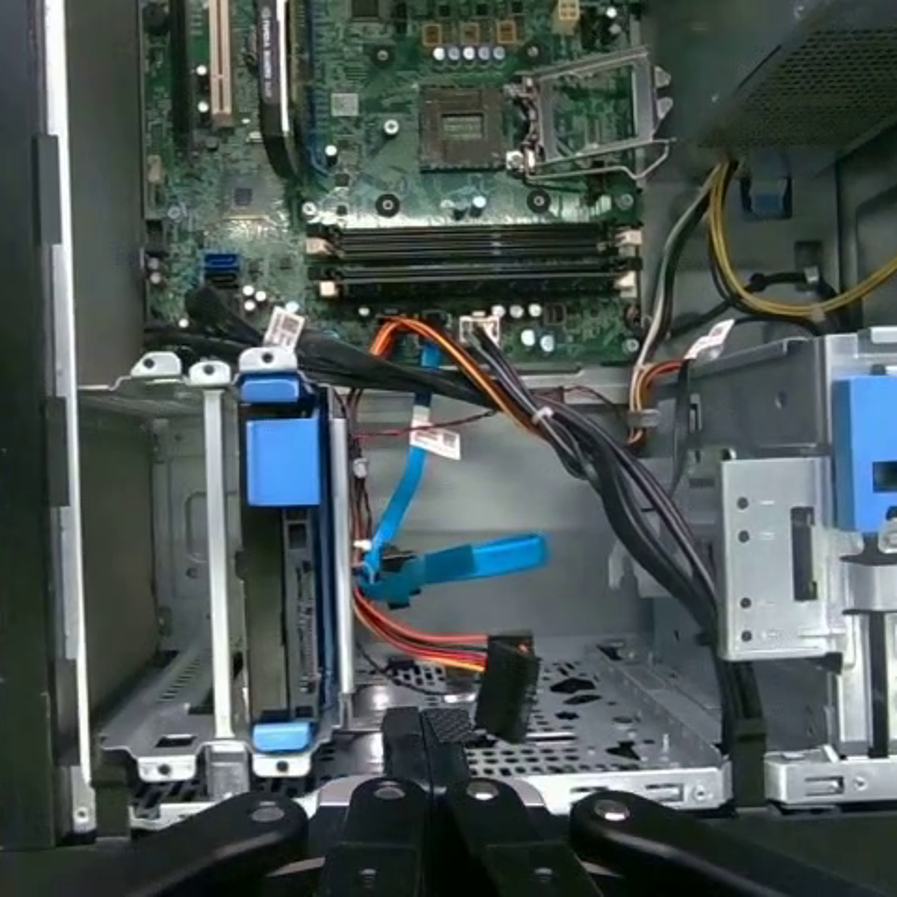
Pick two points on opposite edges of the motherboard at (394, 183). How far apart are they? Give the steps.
Real size: about 24.4 cm
Endpoints: (144, 183), (638, 183)
Size in the image = 638 - 144 = 494 px
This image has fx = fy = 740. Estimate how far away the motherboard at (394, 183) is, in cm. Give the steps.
Depth = focal length * real size / size in the image = 740 * 24.4 / 494 = 36.6 cm
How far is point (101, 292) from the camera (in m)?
0.29
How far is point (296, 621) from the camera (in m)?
0.23
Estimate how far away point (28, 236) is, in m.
0.21
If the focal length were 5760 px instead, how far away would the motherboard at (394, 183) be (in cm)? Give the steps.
Depth = focal length * real size / size in the image = 5760 * 24.4 / 494 = 284.5 cm
